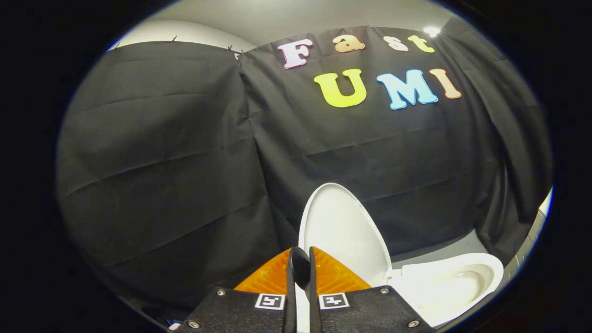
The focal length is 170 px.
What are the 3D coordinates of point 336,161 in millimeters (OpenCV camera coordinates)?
(256, -36, 1052)

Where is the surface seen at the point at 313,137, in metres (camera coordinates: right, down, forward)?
(0.115, -0.215, 1.093)

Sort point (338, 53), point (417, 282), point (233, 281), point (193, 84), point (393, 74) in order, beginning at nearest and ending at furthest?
1. point (417, 282)
2. point (233, 281)
3. point (193, 84)
4. point (393, 74)
5. point (338, 53)

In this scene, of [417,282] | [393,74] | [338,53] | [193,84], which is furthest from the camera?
[338,53]

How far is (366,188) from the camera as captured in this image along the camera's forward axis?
0.991 meters

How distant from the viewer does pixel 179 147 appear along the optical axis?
0.670 meters

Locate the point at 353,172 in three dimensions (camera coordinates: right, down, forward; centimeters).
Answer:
(35.4, 4.1, 102.1)

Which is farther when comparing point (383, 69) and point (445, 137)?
point (383, 69)

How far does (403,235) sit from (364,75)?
4.316 feet

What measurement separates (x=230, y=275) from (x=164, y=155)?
28.57 inches

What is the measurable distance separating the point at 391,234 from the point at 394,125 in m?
0.822

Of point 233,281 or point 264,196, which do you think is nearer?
point 233,281

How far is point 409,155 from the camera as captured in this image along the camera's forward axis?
2.956 ft

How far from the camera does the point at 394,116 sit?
0.938 meters

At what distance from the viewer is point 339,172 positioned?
104.7cm

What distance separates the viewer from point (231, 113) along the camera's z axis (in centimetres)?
101.2

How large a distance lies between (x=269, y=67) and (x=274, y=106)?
448 mm

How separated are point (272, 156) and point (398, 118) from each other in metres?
0.885

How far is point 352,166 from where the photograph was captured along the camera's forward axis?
1023 millimetres

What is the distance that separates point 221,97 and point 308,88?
59.9 centimetres

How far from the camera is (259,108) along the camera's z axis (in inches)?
45.97

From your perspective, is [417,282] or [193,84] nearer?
[417,282]

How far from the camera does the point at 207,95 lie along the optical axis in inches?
33.81
